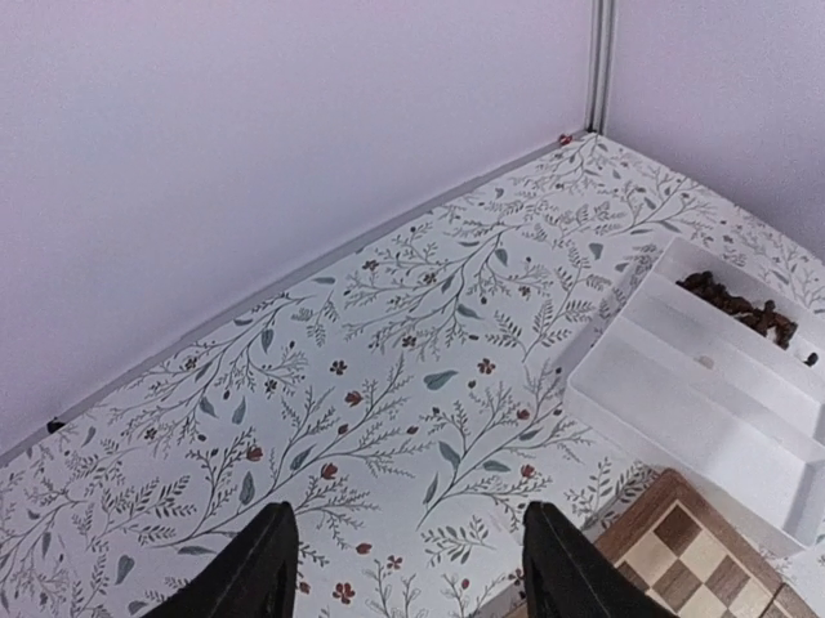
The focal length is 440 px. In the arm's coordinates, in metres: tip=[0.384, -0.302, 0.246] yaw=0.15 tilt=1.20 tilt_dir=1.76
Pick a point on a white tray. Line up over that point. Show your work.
White tray: at (694, 393)
Going straight down, the gripper lands at: (441, 602)
Offset right in the image ≈ 0.247 m
Offset up in the image ≈ 0.153 m
Image right, in the arm's axes = (cos(yaw), sin(yaw)) = (cos(0.15), sin(0.15)) = (0.989, 0.149)
Image up, in the arm's axes = (-sin(yaw), cos(yaw)) = (-0.149, 0.989)
Move = offset right · image right + offset up · image up = 0.247 · (0.989, 0.149) + 0.153 · (-0.149, 0.989) = (0.221, 0.188) m
Goal = tip + move = (0.384, -0.302) + (0.221, 0.188) = (0.605, -0.114) m
Length of the move = √(0.221² + 0.188²) = 0.290 m
Lined up already (within 0.02 m)? 0.290 ≥ 0.02, so no
